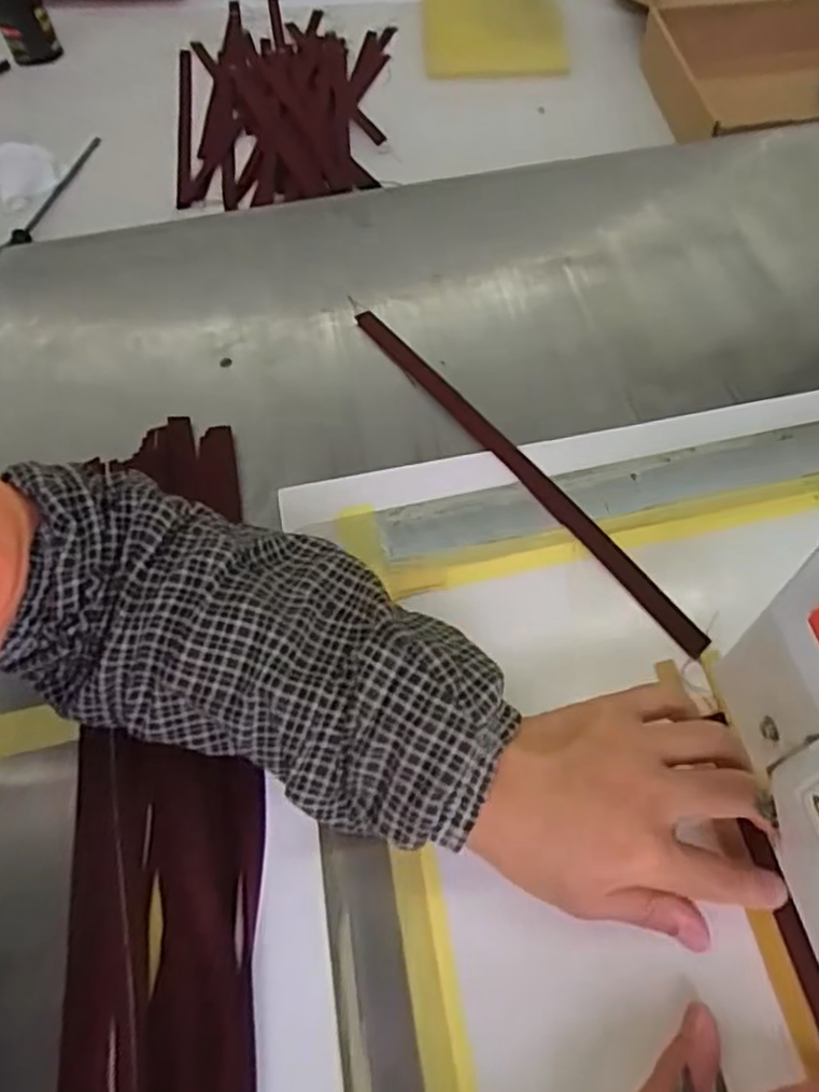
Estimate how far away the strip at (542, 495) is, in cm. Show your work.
Opposite edges: (363, 311), (704, 652)
Real size ≈ 33.8 cm
Size in the image = √((704 − 363)² + (652 − 311)²) = 482 px
Focal length ≈ 740 px
Distance = focal length × real size / size in the image = 740 × 33.8 / 482 = 51.9 cm
